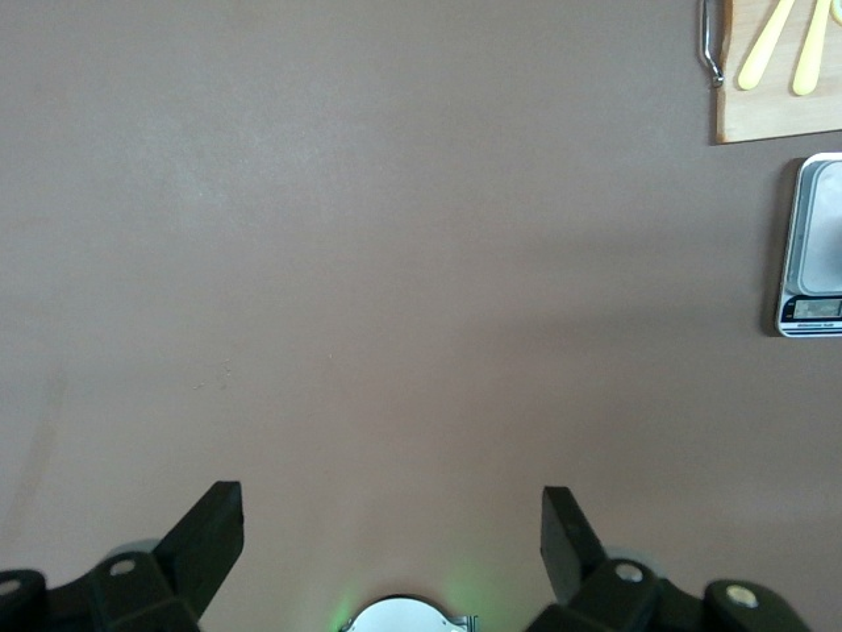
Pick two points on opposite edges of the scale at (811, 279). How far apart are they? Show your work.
True span ≈ 20.0 cm
Edges: (809, 158), (809, 336)
Span in pixels = 336 - 158 = 178 px
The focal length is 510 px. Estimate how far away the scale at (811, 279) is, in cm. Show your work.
Distance = focal length × true span / span in pixels = 510 × 20.0 / 178 = 57.3 cm
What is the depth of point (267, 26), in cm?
53.1
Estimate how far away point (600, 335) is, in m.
0.612
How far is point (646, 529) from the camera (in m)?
0.677
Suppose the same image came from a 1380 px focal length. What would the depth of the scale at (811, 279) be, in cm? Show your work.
Distance = focal length × true span / span in pixels = 1380 × 20.0 / 178 = 155.1 cm
